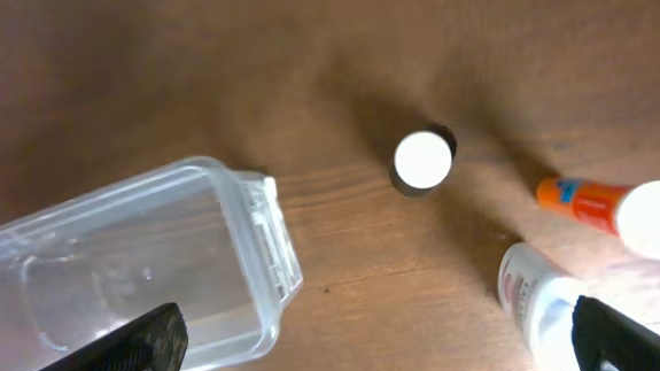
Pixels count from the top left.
From the camera's viewpoint, on which side of the white bottle near x=538, y=303 is the white cap near x=424, y=159 not located: right or left?
1. left 2. right
2
If you reflected this image in a mirror held along its bottom edge, would the reflection show the white cap near x=424, y=159 to the left or right of the white bottle near x=538, y=303?
1. right 2. left
2
